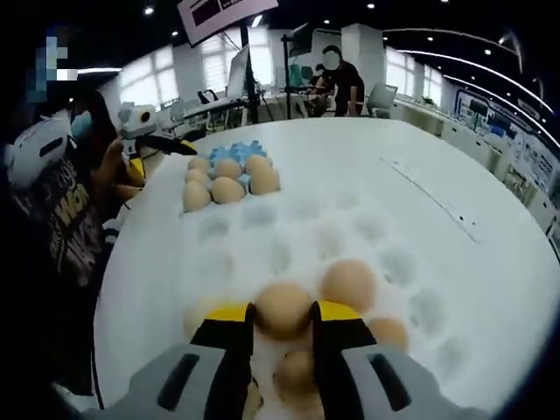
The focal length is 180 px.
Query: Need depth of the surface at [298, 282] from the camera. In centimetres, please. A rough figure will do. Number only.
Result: 14
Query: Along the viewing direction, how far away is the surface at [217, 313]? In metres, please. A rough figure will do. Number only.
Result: 0.08
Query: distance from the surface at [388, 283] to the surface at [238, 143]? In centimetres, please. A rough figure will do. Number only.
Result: 39
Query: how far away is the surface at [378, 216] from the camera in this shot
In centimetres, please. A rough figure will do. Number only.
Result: 21
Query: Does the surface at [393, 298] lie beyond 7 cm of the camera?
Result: yep
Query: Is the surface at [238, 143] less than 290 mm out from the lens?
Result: nope
